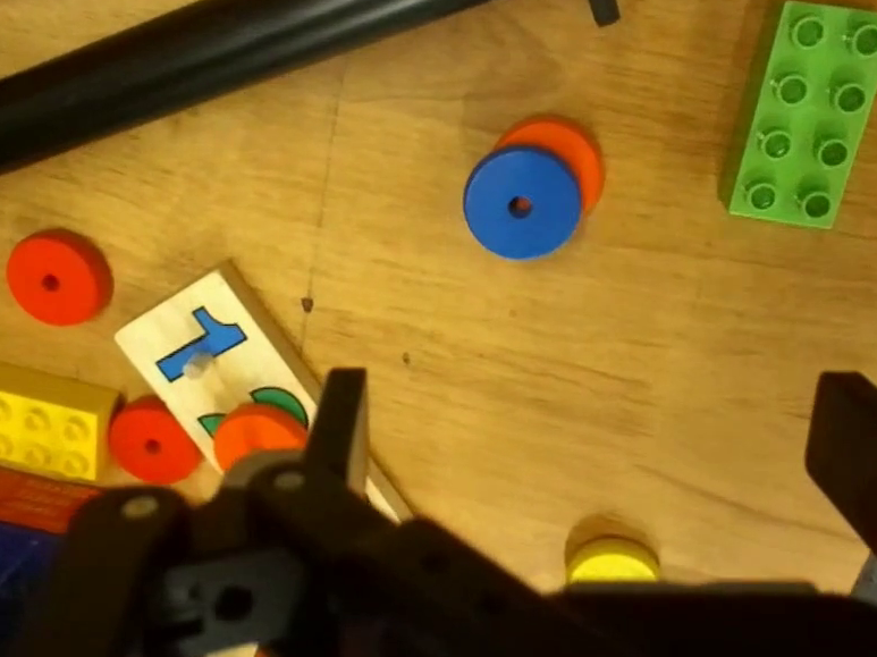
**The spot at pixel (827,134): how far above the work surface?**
0.9 inches

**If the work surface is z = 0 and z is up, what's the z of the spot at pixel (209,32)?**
1.2 inches

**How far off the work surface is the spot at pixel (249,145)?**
0.0 inches

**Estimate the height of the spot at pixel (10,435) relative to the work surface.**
0.9 inches

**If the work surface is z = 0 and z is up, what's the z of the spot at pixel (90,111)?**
1.2 inches

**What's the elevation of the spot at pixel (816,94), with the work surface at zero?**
0.8 inches

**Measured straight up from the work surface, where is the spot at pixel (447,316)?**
0.0 inches

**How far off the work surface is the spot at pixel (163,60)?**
1.3 inches

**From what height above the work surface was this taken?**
10.7 inches

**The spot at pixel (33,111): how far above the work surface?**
1.2 inches

